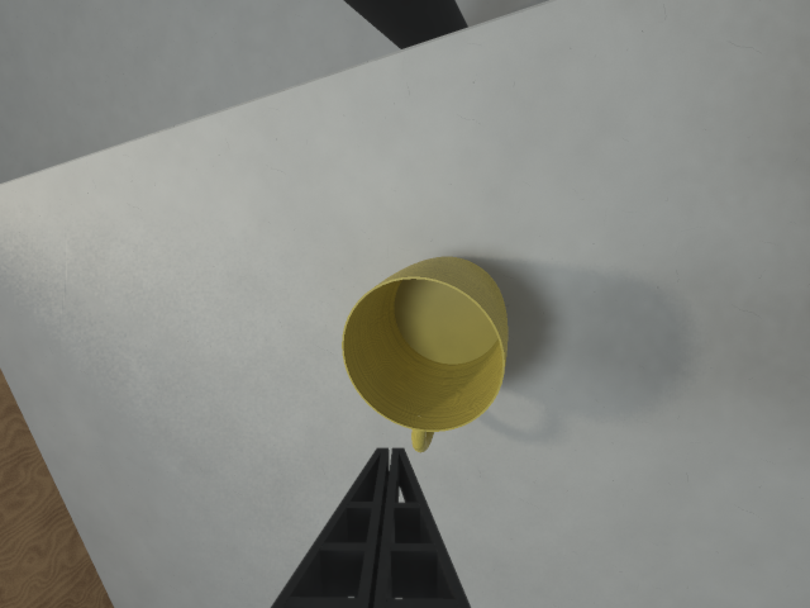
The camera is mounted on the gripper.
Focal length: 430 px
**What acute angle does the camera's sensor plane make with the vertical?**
66 degrees

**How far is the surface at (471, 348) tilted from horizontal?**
0 degrees

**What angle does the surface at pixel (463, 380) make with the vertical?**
5 degrees

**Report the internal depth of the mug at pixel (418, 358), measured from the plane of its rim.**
0.085 m

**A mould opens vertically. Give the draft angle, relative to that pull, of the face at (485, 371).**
5 degrees

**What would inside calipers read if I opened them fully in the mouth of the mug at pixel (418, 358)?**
0.097 m

